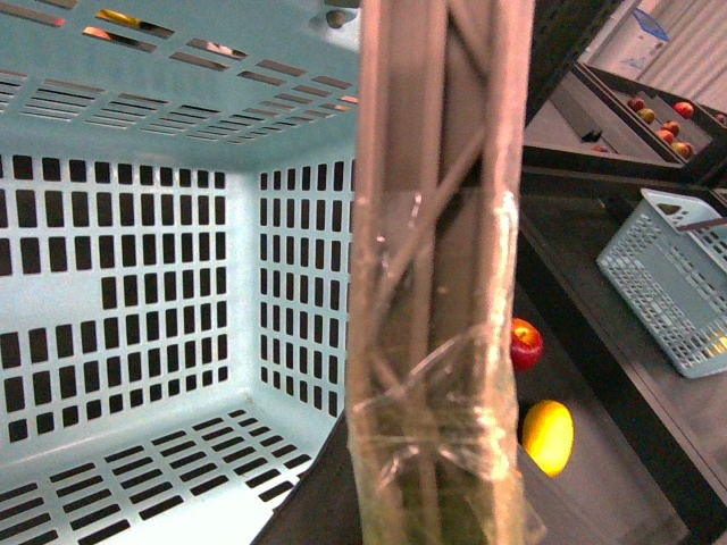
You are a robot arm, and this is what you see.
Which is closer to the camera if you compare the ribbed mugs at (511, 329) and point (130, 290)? Can't see any ribbed mugs.
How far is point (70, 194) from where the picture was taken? 275 millimetres.
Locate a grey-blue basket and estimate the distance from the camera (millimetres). (682, 284), 913 millimetres
